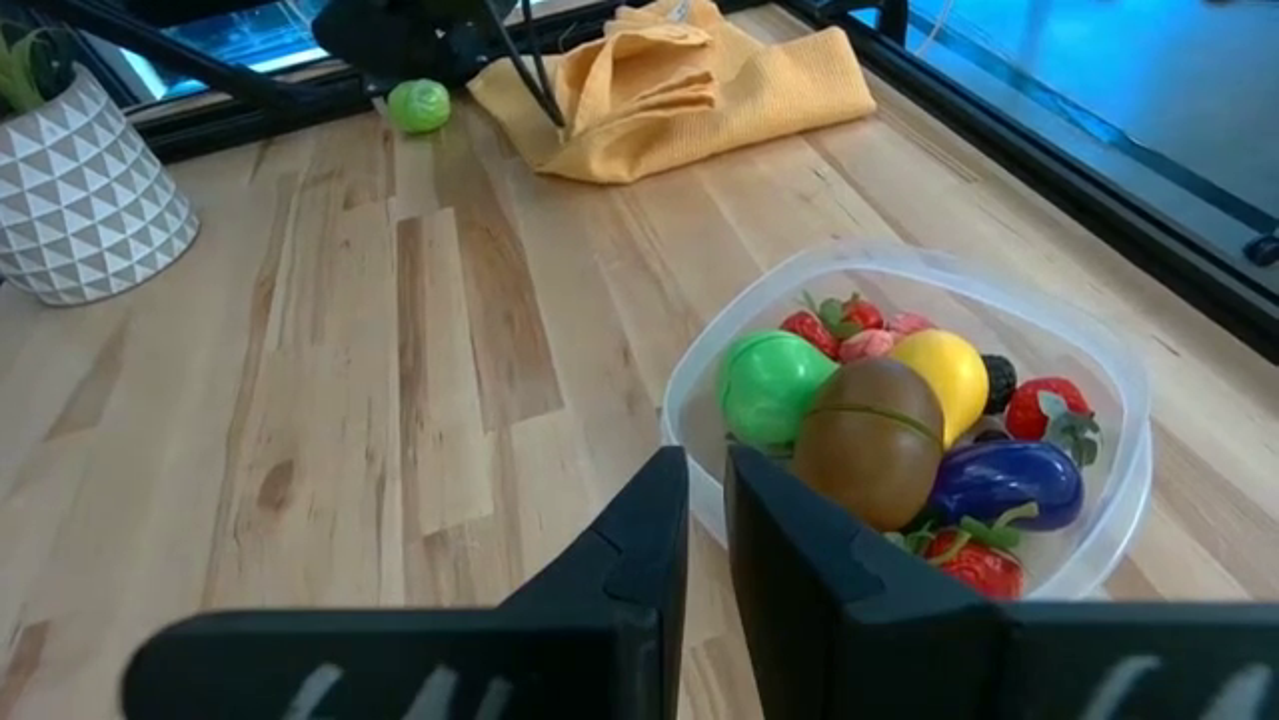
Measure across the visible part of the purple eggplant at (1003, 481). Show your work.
Physical size ≈ 3.2 cm
Edge pixels: (1002, 519), (1006, 437)
Size in pixels = sqrt((1006 - 1002)^2 + (519 - 437)^2) = 82 px
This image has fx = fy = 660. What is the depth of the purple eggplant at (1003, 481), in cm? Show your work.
Distance from the camera = focal length * physical size / size in pixels = 660 * 3.2 / 82 = 25.8 cm
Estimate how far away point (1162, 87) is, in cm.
228.7
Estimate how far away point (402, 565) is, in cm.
29.5
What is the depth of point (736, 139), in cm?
48.4
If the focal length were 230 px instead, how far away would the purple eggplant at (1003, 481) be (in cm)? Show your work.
Distance from the camera = focal length * physical size / size in pixels = 230 * 3.2 / 82 = 9.0 cm
